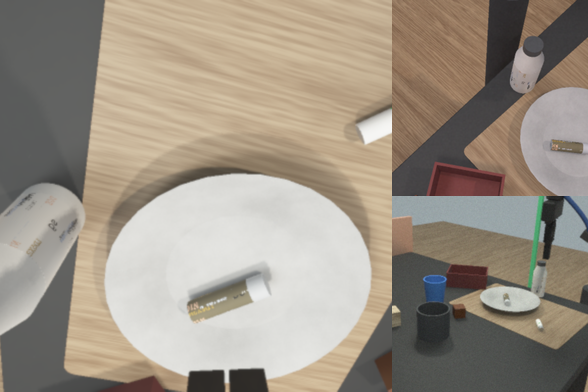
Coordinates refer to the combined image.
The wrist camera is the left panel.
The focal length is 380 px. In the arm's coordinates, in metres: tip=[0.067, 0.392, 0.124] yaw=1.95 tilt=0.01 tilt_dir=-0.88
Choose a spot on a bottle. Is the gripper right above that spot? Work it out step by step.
Bottle: at (14, 265)
Going straight down, the gripper lands at: (221, 176)
Gap right in the image ≈ -0.106 m
Gap up in the image ≈ -0.018 m
Image right, in the arm's axes = (cos(yaw), sin(yaw)) = (cos(1.95), sin(1.95)) = (-0.370, 0.929)
Image up, in the arm's axes = (-sin(yaw), cos(yaw)) = (-0.929, -0.370)
Move = gap right · image right + gap up · image up = -0.106 · (-0.370, 0.929) + (-0.018) · (-0.929, -0.370) = (0.056, -0.092) m
Goal = tip + move = (0.067, 0.392) + (0.056, -0.092) = (0.123, 0.300) m
Length of the move = √(0.056² + (-0.092)²) = 0.108 m
Lined up (within 0.02 m)? 0.108 ≥ 0.02, so no
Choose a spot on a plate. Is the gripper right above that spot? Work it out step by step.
Plate: at (227, 251)
Going straight down, the gripper lands at: (221, 176)
Gap right in the image ≈ 0.003 m
Gap up in the image ≈ -0.071 m
Image right, in the arm's axes = (cos(yaw), sin(yaw)) = (cos(1.95), sin(1.95)) = (-0.370, 0.929)
Image up, in the arm's axes = (-sin(yaw), cos(yaw)) = (-0.929, -0.370)
Move = gap right · image right + gap up · image up = 0.003 · (-0.370, 0.929) + (-0.071) · (-0.929, -0.370) = (0.065, 0.029) m
Goal = tip + move = (0.067, 0.392) + (0.065, 0.029) = (0.132, 0.421) m
Length of the move = √(0.065² + 0.029²) = 0.071 m
Lined up (within 0.02 m)? 0.071 ≥ 0.02, so no
